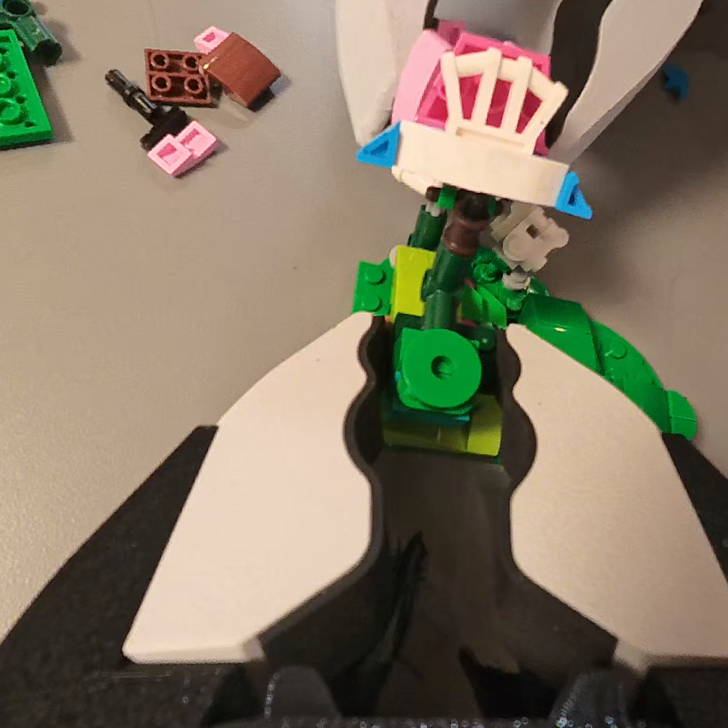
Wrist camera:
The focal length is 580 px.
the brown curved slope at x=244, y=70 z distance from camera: 17.0cm
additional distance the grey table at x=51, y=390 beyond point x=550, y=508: 6.1cm
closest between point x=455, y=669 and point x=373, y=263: point x=455, y=669
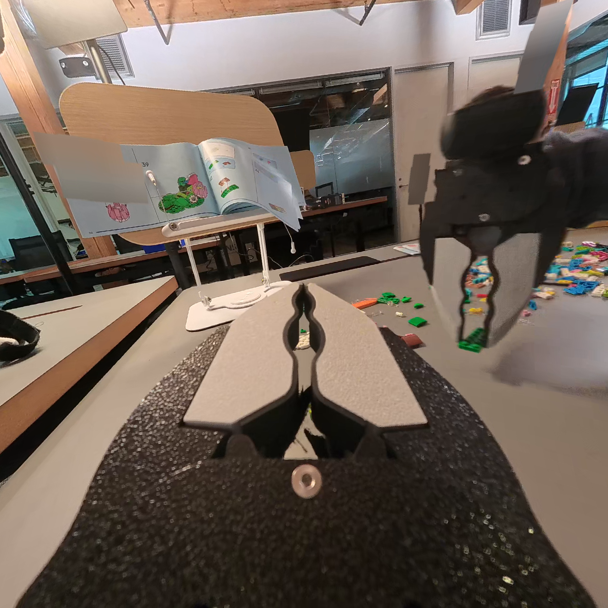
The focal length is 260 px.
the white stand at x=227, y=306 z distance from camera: 49.2cm
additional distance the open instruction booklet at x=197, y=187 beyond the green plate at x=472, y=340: 19.2cm
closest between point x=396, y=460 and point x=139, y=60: point x=396, y=460
